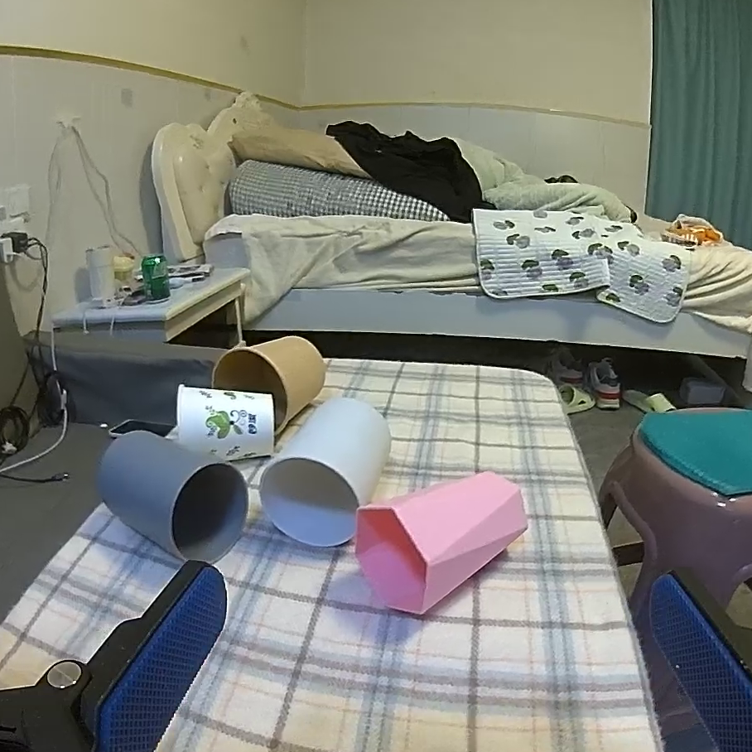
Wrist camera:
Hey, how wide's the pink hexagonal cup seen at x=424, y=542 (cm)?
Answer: 5.8
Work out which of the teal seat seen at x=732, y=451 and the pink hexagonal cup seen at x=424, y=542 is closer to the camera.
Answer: pink hexagonal cup
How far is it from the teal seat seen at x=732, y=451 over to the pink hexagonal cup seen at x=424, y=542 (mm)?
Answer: 463
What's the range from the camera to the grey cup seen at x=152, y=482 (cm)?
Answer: 28.2
